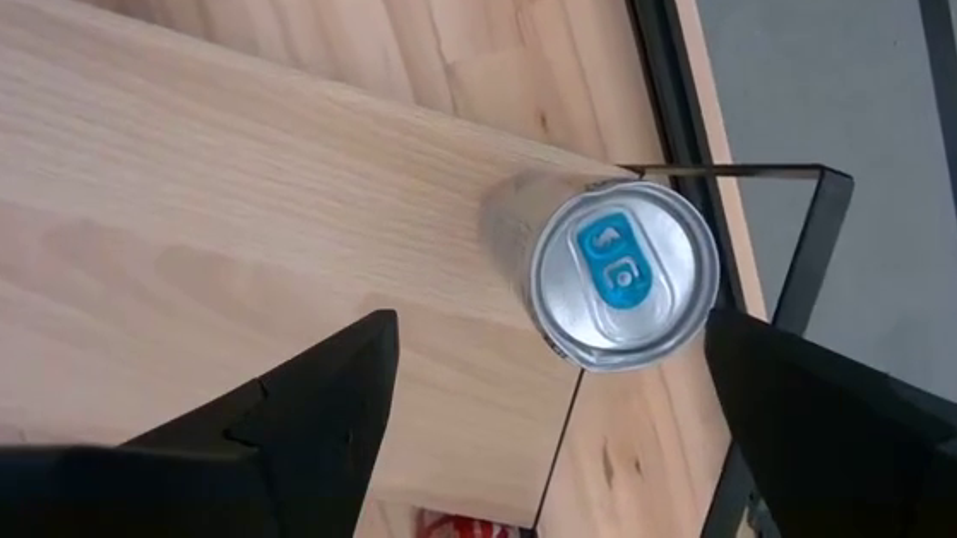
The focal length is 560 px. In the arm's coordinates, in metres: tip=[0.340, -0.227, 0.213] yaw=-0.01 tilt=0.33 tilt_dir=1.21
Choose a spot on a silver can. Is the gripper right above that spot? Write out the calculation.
Silver can: at (622, 271)
Where the gripper would land: (527, 295)
Gap right in the picture: about 0.025 m
Gap up in the picture: about 0.005 m
Picture right, in the arm's axes = (cos(yaw), sin(yaw)) = (cos(-0.01), sin(-0.01)) = (1.000, -0.010)
Picture up, in the arm's axes = (-sin(yaw), cos(yaw)) = (0.010, 1.000)
Move = gap right * picture right + gap up * picture up = 0.025 * (1.000, -0.010) + 0.005 * (0.010, 1.000) = (0.025, 0.005) m
New position = tip + move = (0.340, -0.227) + (0.025, 0.005) = (0.365, -0.222) m
Length of the move = sqrt(0.025^2 + 0.005^2) = 0.025 m
Lined up (within 0.02 m)? 0.025 >= 0.02, so no
